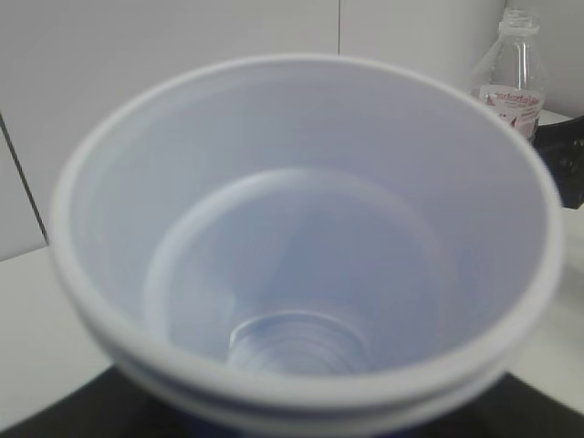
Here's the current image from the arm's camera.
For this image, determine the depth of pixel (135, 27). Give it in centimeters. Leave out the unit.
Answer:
44.4
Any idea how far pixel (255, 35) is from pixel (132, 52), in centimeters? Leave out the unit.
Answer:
14.2
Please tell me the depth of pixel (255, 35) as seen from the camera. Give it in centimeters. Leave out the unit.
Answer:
52.1
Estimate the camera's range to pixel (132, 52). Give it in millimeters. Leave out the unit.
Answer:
452
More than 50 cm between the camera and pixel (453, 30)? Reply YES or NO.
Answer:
YES
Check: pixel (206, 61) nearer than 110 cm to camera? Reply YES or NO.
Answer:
YES
